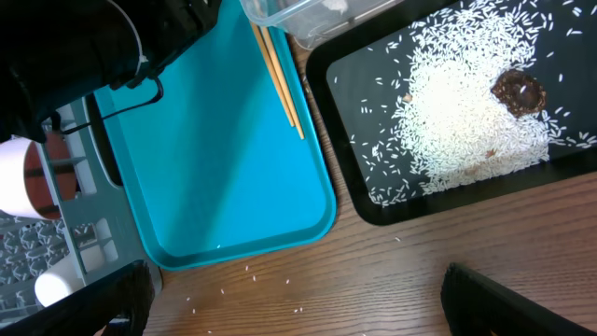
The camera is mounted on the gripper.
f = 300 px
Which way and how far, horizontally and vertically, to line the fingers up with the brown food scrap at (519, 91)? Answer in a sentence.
Pointing the fingers straight at the brown food scrap at (519, 91) calls for a shift of 18.9 cm right and 2.3 cm up.

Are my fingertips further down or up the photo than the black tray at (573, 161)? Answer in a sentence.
The fingertips are further down in the photo.

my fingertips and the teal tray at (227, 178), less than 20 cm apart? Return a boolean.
false

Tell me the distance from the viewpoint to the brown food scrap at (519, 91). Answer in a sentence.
The estimated depth of the brown food scrap at (519, 91) from the camera is 25.6 cm.

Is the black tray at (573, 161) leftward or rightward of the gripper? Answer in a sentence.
Relative to the gripper, the black tray at (573, 161) is on the right.

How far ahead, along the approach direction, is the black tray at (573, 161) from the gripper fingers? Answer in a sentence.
For the fingertips to be even with the black tray at (573, 161), the arm must advance 16.5 cm.

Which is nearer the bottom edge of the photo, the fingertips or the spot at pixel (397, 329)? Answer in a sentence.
The spot at pixel (397, 329) is nearer the bottom of the photo than the fingertips.

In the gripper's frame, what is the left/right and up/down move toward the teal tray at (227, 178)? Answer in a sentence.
The in-plane displacement from the gripper axis to the teal tray at (227, 178) amounts to 9.1 cm left and 10.6 cm down.

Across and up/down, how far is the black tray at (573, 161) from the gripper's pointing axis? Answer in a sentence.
The alignment correction needed for the black tray at (573, 161) in the tool frame is 23.6 cm right and 3.2 cm down.

